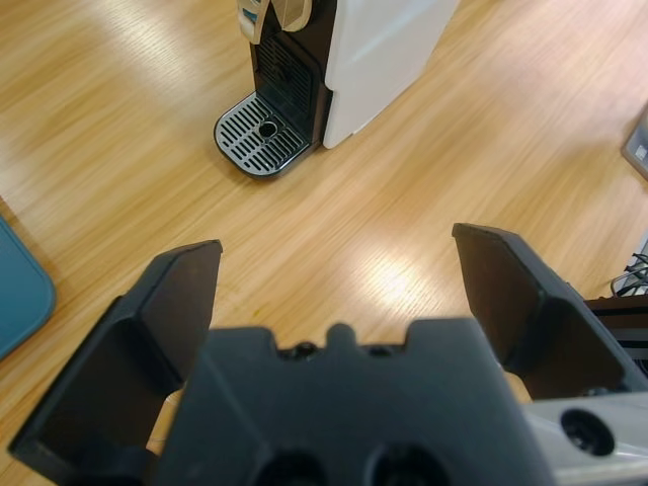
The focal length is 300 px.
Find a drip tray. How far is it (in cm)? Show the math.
Position in the image: (253, 136)
Edge pixels: (227, 112), (287, 167)
Apparent span = √((287 − 227)² + (167 − 112)²) = 81 px
True span ≈ 8.5 cm
Depth = focal length × true span ÷ apparent span = 300 × 8.5 ÷ 81 = 31.5 cm
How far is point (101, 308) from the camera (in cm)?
27.8
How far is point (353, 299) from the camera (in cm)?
32.0
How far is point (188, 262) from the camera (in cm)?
9.7
